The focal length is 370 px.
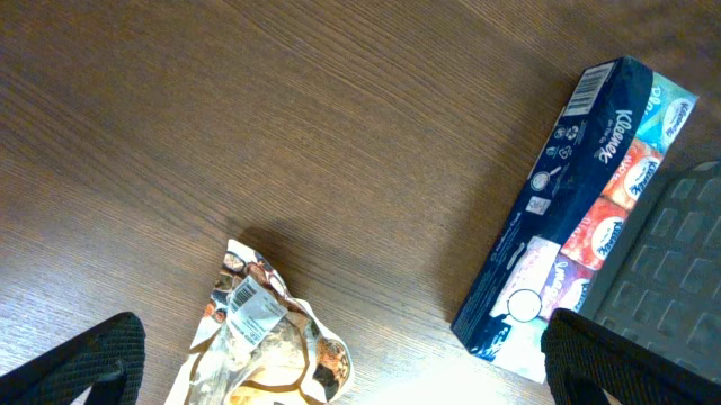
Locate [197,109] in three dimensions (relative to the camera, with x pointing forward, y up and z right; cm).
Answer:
(28.9, 7.5, -13.0)

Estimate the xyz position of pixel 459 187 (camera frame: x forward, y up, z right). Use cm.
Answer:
(33.0, 1.5, 8.8)

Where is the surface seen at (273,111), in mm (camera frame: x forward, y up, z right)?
(298, 75, -72)

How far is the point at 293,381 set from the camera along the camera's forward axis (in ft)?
0.882

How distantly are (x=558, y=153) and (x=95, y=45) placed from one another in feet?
1.246

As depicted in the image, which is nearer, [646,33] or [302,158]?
[302,158]

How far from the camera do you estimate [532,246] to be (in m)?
0.290

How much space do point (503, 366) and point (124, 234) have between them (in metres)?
0.325

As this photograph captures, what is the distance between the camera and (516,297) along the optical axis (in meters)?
0.289

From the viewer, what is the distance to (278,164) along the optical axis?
304mm

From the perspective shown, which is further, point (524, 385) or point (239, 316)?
point (524, 385)

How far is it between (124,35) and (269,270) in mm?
211

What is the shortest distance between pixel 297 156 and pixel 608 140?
0.246 m

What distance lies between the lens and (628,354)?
0.065 meters

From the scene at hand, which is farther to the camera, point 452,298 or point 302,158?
point 452,298

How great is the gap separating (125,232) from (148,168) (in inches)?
2.18

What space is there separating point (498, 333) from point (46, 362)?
0.290 metres

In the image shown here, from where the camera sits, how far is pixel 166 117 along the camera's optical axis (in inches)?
11.27

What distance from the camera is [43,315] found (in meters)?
0.291

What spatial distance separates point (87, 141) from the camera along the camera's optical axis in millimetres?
280

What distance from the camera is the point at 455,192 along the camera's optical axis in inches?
13.01
